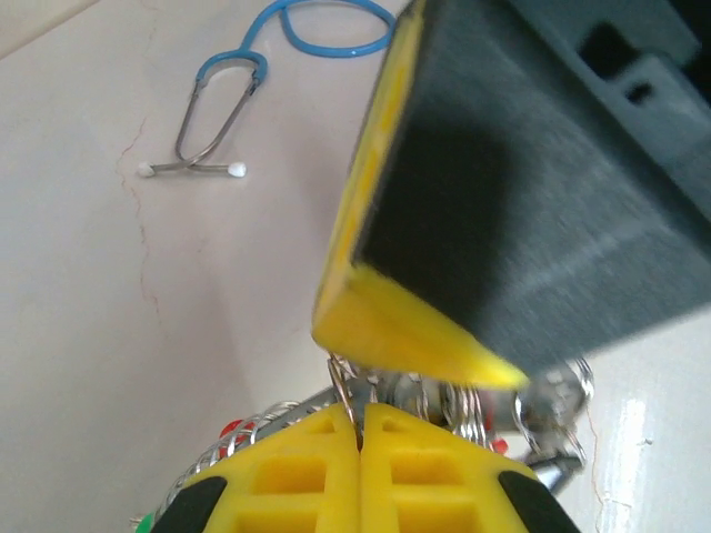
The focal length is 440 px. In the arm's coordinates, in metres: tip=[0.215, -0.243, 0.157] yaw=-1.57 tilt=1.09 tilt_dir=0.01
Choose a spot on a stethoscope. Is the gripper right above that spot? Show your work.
Stethoscope: at (193, 163)
Spot straight below the gripper: (374, 517)
Offset right in the picture ≈ -0.138 m
Offset up in the picture ≈ 0.249 m
Picture right, in the arm's axes = (cos(yaw), sin(yaw)) = (cos(-1.57), sin(-1.57)) = (0.001, -1.000)
Picture up, in the arm's axes = (-sin(yaw), cos(yaw)) = (1.000, 0.001)
Move = offset right × picture right + offset up × picture up = -0.138 × (0.001, -1.000) + 0.249 × (1.000, 0.001) = (0.249, 0.138) m
Goal = tip + move = (0.215, -0.243) + (0.249, 0.138) = (0.464, -0.105) m
Length of the move = √(0.249² + 0.138²) = 0.285 m
Lined up (within 0.02 m)? 0.285 ≥ 0.02, so no
